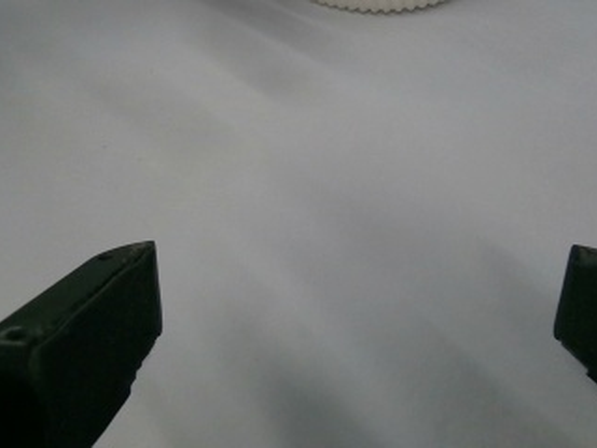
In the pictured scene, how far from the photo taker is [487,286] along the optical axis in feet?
0.421

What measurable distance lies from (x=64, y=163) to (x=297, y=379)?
15.5 centimetres

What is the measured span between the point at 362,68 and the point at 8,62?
22.9 cm

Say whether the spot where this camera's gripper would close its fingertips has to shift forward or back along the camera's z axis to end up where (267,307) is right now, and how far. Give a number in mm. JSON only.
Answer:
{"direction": "forward", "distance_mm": 25}

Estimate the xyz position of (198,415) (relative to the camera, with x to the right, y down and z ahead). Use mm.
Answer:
(-29, 56, 119)

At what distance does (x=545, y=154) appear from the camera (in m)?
0.157

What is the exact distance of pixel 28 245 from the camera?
6.67 inches

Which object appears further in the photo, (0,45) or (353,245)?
(0,45)

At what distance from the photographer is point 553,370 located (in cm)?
11.0

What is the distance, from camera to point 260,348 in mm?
128

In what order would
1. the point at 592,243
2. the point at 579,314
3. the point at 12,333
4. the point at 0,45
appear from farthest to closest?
the point at 0,45 > the point at 592,243 > the point at 579,314 > the point at 12,333

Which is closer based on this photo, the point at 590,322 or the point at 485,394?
the point at 590,322

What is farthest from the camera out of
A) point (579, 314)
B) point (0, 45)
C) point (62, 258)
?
point (0, 45)

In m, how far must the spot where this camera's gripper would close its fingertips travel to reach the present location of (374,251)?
0.034

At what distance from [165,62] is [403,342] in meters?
0.208

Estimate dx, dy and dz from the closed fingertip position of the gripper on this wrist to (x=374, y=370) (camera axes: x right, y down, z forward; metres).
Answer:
(0.008, 0.037, 0.007)

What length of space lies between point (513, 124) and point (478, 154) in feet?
0.081

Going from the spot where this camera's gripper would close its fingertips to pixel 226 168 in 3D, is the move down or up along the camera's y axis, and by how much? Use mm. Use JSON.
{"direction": "up", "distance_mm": 31}

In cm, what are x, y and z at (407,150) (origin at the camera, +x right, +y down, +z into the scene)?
(4.6, -3.1, 17.0)

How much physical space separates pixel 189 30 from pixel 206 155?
121 millimetres

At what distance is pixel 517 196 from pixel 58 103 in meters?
0.237

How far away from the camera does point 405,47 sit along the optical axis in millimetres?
215

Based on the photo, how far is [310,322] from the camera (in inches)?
5.15

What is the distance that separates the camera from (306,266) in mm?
144

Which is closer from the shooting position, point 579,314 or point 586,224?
point 579,314

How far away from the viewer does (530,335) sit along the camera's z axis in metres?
0.117

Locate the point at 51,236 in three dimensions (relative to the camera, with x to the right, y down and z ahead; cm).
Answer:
(-10.2, 0.5, 17.1)
